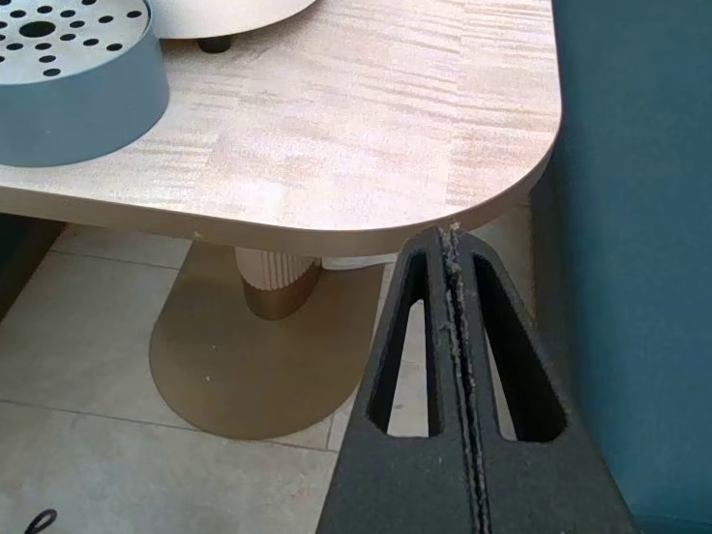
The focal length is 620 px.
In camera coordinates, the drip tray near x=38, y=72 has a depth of 316 mm.
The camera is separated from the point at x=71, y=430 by 1047 mm.
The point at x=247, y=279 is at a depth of 1128 mm.
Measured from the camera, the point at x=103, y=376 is 1114 mm away.
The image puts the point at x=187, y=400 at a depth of 1073 mm.
